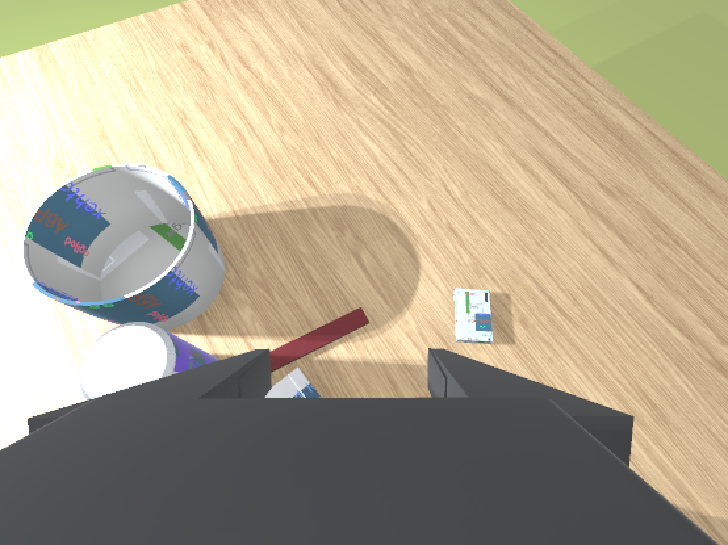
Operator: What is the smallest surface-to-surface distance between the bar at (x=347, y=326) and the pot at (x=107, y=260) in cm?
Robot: about 8.0 centimeters
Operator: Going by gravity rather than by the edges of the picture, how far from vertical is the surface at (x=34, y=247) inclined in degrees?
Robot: about 0 degrees
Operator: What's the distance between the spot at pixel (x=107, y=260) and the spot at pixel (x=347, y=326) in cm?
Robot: about 28.9 centimeters
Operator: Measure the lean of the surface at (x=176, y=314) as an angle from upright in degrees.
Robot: about 4 degrees
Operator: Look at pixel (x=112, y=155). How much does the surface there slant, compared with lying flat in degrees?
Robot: about 0 degrees
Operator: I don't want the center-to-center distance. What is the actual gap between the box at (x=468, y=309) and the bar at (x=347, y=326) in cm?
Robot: about 9.9 centimeters
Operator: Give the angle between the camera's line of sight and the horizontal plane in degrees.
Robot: about 65 degrees
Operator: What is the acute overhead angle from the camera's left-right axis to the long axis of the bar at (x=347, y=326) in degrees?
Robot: about 28 degrees
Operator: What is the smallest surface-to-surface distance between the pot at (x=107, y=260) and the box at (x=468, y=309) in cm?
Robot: about 27.0 centimeters
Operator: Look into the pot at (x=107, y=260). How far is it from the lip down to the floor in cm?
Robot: about 9.3 centimeters
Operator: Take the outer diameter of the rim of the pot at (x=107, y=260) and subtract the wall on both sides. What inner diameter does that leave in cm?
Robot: about 14.1 centimeters
